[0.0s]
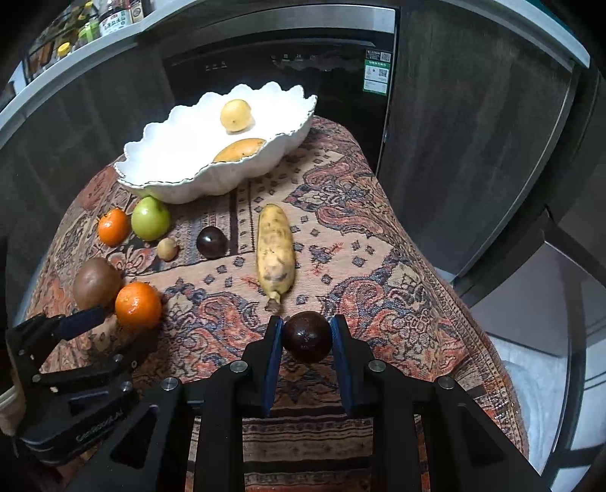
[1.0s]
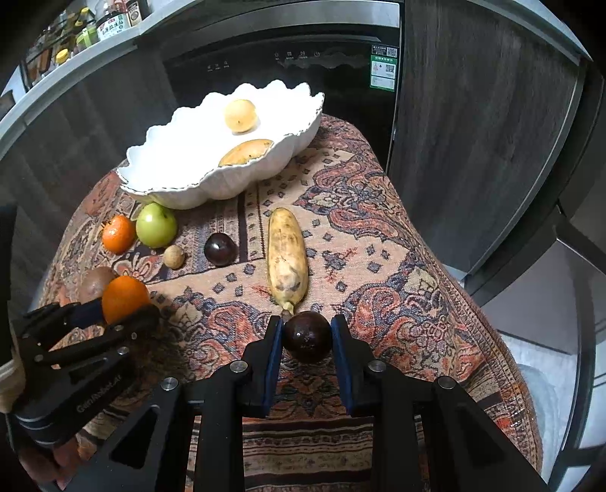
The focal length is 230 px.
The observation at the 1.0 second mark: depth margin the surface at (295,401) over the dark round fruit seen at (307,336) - 3.2 centimeters.
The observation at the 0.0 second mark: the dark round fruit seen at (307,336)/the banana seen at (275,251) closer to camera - The dark round fruit.
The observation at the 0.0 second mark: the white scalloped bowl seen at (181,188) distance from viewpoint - 19.1 centimeters.
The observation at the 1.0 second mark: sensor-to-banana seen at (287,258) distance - 16.9 centimeters.
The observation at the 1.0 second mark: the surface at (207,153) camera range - 30.7 centimeters.
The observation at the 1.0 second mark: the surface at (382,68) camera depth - 27.6 centimeters.
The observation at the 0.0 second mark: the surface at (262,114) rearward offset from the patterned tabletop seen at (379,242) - 11.9 centimeters.
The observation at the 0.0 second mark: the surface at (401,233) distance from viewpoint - 24.0 centimeters.
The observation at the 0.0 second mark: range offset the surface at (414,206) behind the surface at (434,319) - 33.4 centimeters.
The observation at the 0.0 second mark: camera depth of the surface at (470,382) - 11.7 centimeters.
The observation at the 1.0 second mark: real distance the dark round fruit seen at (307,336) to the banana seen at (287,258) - 7.6 centimeters.
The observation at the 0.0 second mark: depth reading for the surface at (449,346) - 16.1 centimeters.
